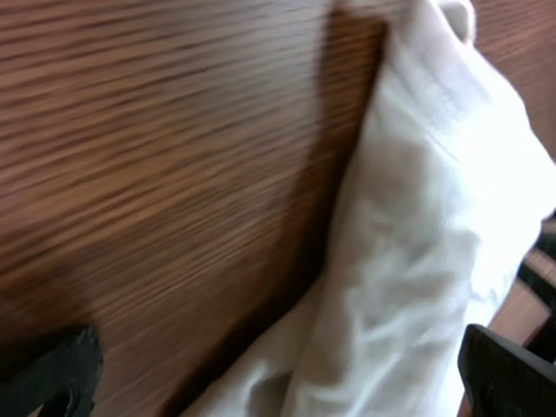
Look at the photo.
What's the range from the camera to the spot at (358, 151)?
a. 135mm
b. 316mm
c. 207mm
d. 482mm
a

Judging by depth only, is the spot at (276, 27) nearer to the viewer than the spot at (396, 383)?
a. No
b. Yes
b

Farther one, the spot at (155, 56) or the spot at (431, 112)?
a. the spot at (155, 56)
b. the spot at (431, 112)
b

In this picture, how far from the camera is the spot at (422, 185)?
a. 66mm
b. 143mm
b

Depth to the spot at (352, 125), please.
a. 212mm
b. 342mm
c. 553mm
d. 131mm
d

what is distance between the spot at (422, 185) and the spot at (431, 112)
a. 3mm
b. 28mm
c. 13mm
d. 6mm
b

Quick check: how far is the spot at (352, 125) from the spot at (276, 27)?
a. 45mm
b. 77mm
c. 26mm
a

